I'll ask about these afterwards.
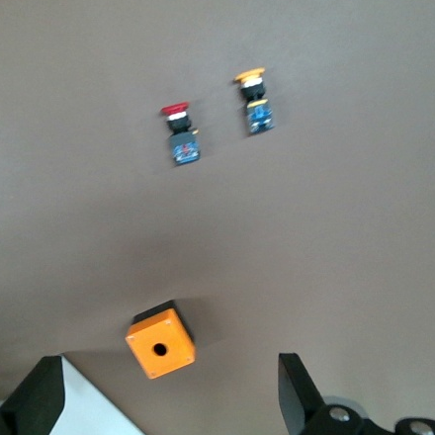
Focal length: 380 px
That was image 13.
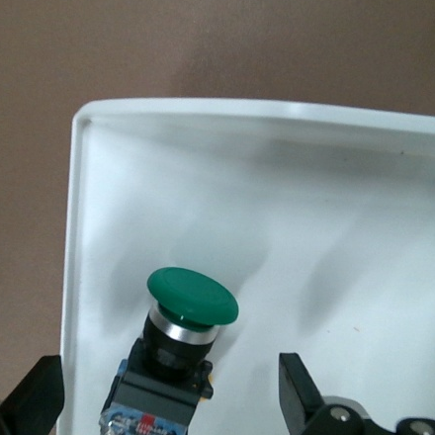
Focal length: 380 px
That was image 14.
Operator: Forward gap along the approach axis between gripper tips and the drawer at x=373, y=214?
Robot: Roughly 0.030m.
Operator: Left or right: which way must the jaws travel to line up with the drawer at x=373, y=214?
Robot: The drawer at x=373, y=214? right.
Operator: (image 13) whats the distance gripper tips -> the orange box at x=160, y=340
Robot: Looks like 0.394m.
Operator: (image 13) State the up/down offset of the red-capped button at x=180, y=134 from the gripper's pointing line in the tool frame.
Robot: Just 0.139m up.
